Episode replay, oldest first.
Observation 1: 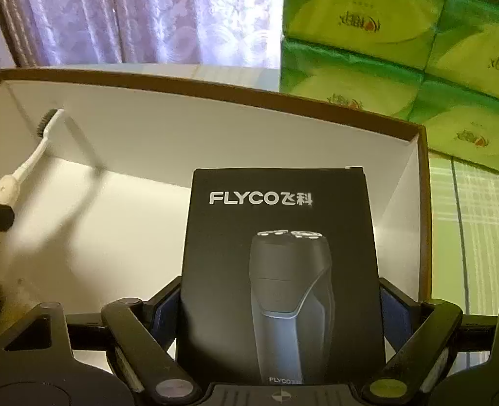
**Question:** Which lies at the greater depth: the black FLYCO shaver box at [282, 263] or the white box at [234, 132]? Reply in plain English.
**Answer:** Of the two, the black FLYCO shaver box at [282, 263] and the white box at [234, 132], the farther is the white box.

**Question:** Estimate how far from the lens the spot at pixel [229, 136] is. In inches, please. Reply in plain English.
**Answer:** Along the camera's viewing axis, the spot at pixel [229, 136] is 10 inches out.

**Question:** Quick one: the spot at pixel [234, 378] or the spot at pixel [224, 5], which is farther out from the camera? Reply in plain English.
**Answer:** When the spot at pixel [224, 5] and the spot at pixel [234, 378] are compared by camera distance, the farther is the spot at pixel [224, 5].

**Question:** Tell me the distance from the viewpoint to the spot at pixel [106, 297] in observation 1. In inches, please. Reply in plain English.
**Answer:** The spot at pixel [106, 297] in observation 1 has a depth from the camera of 10 inches.

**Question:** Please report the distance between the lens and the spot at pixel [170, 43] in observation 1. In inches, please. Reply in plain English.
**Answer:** Along the camera's viewing axis, the spot at pixel [170, 43] in observation 1 is 50 inches out.

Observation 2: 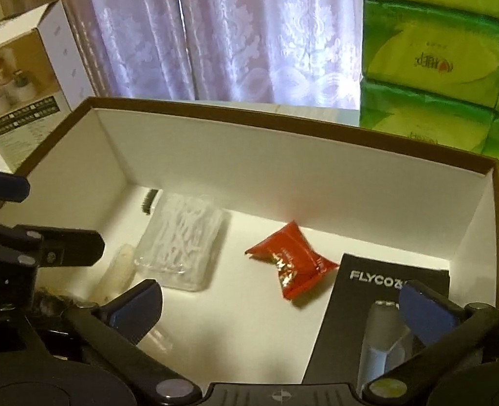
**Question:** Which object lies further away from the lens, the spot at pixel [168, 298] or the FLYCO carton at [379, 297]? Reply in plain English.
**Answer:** In terms of distance to the camera, between the spot at pixel [168, 298] and the FLYCO carton at [379, 297] the larger belongs to the spot at pixel [168, 298].

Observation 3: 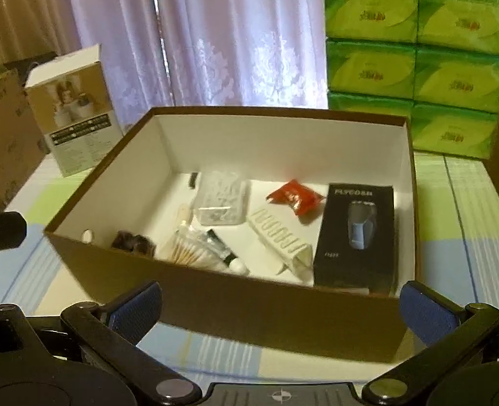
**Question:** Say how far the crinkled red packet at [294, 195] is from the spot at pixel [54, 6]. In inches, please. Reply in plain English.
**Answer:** The direct distance between the crinkled red packet at [294, 195] and the spot at pixel [54, 6] works out to 57 inches.

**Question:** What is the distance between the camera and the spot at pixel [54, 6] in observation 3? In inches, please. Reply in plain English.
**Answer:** The spot at pixel [54, 6] in observation 3 sits 48 inches from the camera.

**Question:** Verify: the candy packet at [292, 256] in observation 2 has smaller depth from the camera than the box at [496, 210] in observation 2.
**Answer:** no

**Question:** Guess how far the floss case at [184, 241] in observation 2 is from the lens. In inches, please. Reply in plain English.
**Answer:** The distance between the lens and the floss case at [184, 241] in observation 2 is 12 inches.

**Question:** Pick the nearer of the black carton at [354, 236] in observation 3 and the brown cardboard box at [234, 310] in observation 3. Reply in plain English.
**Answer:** Of the brown cardboard box at [234, 310] in observation 3 and the black carton at [354, 236] in observation 3, the one nearer the lens is the brown cardboard box.

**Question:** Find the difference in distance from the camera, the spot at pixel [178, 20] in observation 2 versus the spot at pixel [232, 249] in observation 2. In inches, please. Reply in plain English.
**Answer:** Along the optical axis, the spot at pixel [178, 20] in observation 2 is offset behind the spot at pixel [232, 249] in observation 2 by 34 inches.

